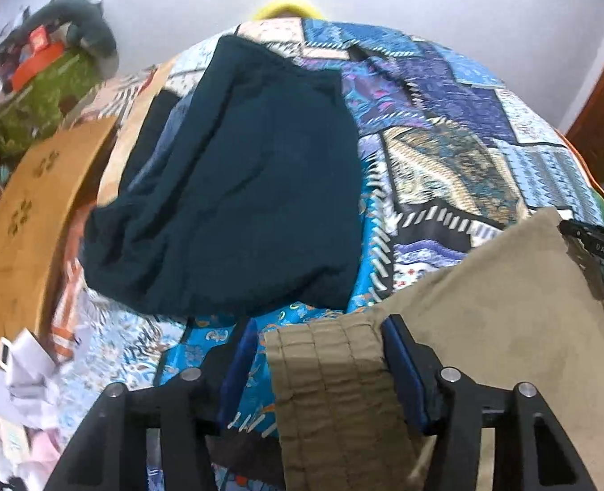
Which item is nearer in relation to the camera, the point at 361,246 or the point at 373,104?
the point at 361,246

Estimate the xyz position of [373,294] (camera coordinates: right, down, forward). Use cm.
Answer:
(4.3, 2.9, 16.1)

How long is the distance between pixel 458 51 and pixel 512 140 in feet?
3.80

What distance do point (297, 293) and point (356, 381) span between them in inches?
4.24

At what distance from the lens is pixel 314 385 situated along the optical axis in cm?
9.8

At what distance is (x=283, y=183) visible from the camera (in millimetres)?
246

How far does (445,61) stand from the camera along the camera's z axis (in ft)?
1.33

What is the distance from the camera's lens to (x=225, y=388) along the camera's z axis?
72mm

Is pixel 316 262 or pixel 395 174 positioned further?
pixel 395 174

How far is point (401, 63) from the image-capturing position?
41.5 centimetres

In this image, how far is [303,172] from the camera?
25.1cm

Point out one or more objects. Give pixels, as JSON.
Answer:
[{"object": "tan pants", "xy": [475, 322]}]

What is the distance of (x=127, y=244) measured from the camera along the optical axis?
190mm

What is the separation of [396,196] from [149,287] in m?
0.22

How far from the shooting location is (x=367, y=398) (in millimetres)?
90

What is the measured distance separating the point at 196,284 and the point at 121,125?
48.9 cm

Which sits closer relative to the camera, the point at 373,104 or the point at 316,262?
the point at 316,262

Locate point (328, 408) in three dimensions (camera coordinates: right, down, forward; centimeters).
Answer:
(0.9, 6.1, 9.0)
